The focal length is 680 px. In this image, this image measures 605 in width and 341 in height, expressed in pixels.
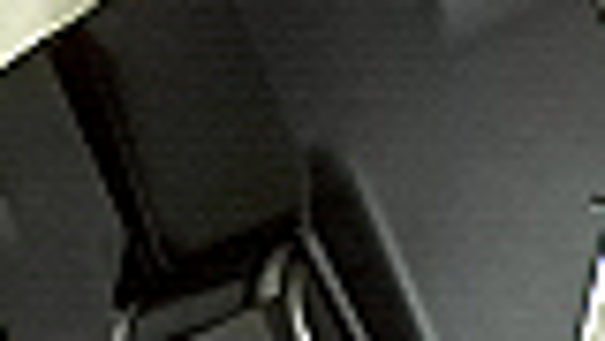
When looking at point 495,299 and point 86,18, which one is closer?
point 495,299

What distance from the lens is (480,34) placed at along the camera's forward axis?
449 millimetres

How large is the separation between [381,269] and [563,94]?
17.3 centimetres

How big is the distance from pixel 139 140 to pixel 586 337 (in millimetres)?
414

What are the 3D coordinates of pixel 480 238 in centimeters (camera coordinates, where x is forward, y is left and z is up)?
(46.7, -12.3, -4.8)

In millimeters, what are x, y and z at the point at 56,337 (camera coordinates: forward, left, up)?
(674, 241, -165)

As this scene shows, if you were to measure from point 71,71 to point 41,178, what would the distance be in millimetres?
103

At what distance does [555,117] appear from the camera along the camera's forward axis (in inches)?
17.16

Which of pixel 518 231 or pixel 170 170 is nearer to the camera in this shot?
pixel 518 231

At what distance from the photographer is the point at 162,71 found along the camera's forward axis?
0.617 m

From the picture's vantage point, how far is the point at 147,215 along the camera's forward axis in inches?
24.84

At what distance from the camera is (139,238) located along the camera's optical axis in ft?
2.030

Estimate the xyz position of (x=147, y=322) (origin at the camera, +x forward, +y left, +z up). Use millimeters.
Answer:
(522, 118, -117)

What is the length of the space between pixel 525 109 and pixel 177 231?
1.080 ft

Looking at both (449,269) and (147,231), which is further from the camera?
(147,231)

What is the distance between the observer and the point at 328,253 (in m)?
0.477

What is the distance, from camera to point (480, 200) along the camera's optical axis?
464 millimetres

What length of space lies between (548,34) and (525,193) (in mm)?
103

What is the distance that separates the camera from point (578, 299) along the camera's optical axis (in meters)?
0.445

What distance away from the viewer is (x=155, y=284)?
583 millimetres

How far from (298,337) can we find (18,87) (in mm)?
372
